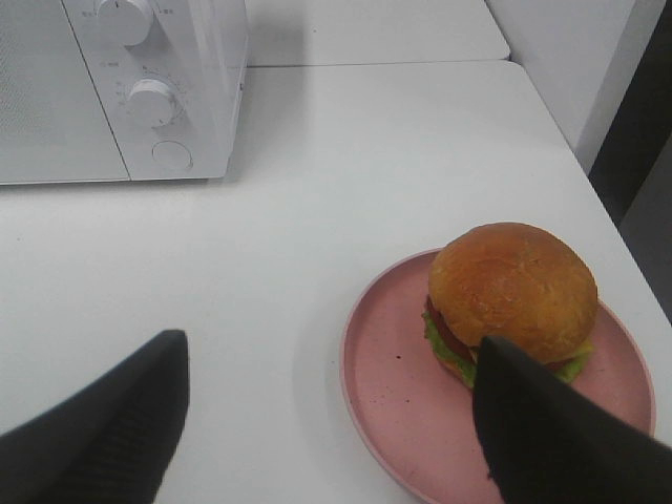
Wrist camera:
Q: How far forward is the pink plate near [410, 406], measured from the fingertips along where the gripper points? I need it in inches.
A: 7.4 in.
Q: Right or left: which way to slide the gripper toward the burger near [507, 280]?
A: Right.
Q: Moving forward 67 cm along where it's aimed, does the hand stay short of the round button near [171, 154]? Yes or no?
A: No.
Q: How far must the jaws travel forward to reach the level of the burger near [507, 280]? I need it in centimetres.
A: 17.3 cm.
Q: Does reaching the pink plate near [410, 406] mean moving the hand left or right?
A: Right.
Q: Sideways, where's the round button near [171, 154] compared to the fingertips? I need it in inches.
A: 5.7 in left.
